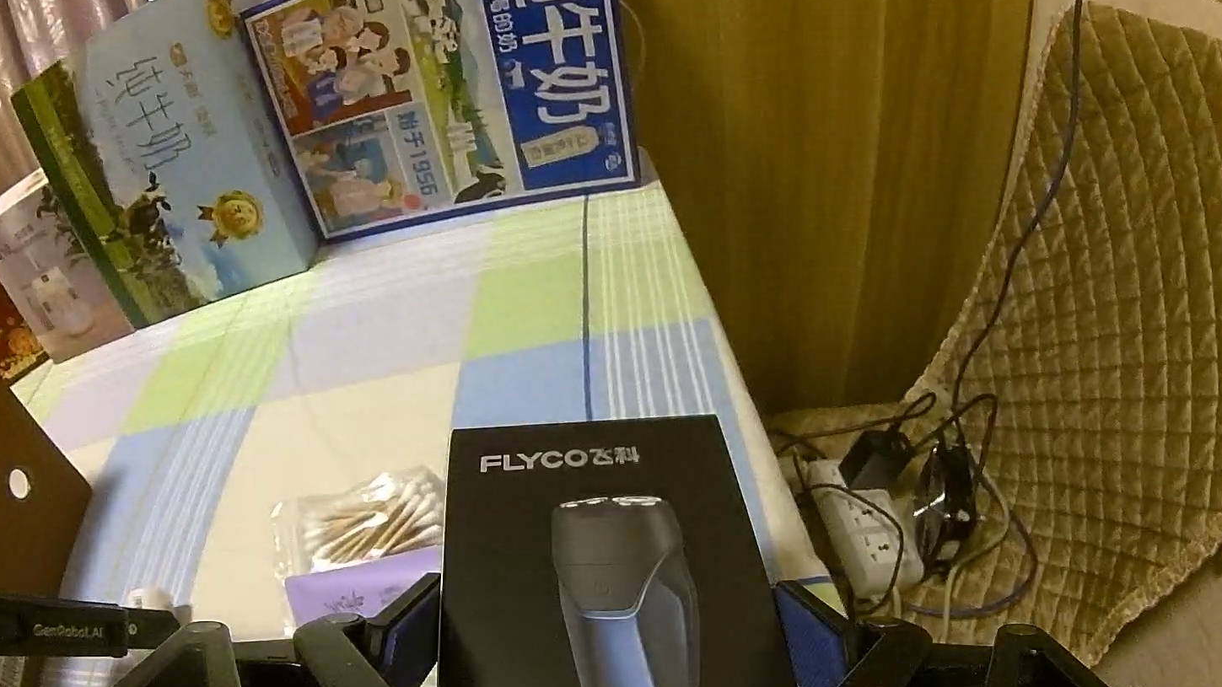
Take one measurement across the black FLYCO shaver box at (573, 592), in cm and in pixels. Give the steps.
Physical size ≈ 6.9 cm
Edges: (443, 592), (769, 593)
Size in the image = √((769 − 443)² + (593 − 592)²) = 326 px
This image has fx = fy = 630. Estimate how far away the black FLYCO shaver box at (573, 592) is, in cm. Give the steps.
Distance = focal length × physical size ÷ size in the image = 630 × 6.9 ÷ 326 = 13.3 cm
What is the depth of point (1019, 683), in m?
0.071
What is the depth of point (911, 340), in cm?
80.4
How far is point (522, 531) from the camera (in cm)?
13.8
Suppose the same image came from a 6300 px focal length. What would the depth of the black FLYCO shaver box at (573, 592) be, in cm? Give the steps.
Distance = focal length × physical size ÷ size in the image = 6300 × 6.9 ÷ 326 = 133.3 cm
